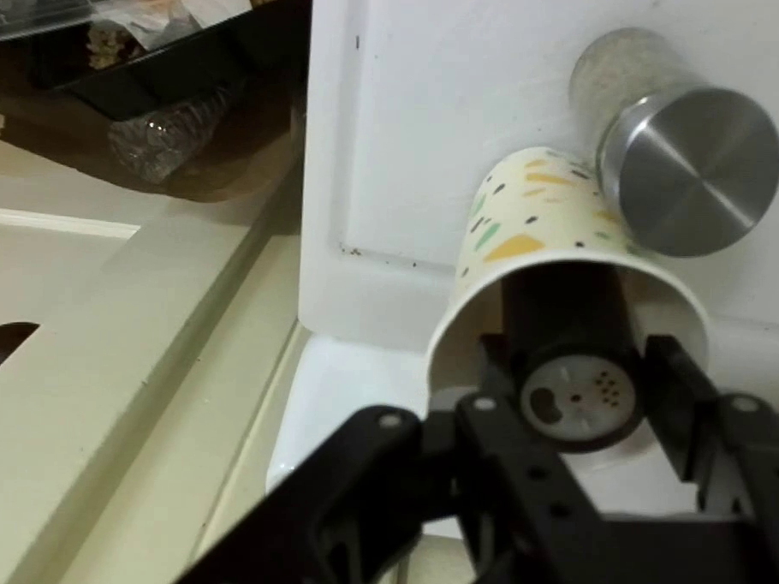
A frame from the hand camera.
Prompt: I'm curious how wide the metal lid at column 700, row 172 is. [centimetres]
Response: 4 centimetres.

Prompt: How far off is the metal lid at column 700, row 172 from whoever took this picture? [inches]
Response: 6 inches.

